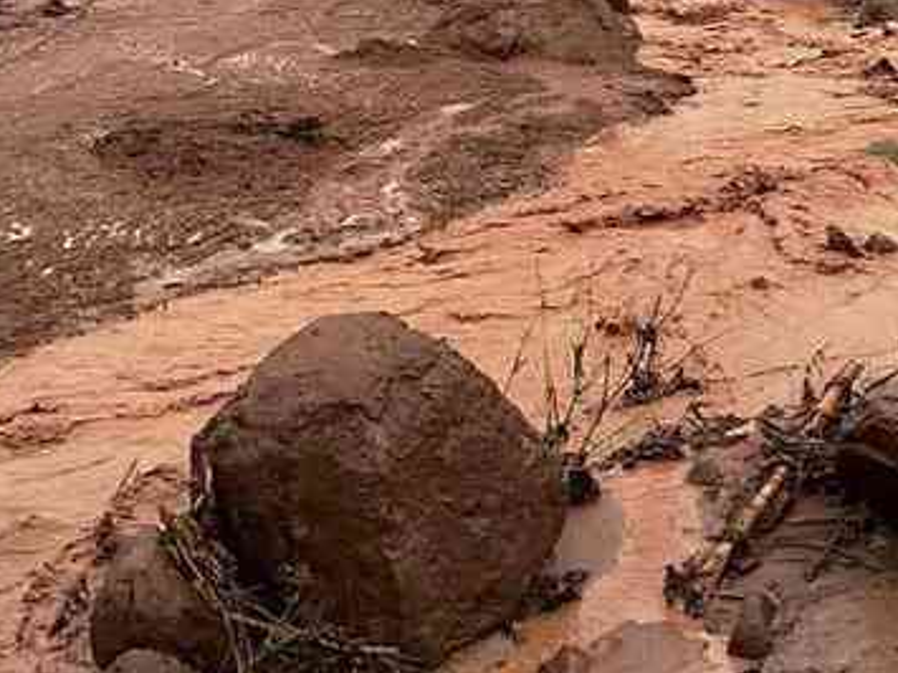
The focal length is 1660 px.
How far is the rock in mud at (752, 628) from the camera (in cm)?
459.0
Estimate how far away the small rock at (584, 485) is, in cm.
553.9
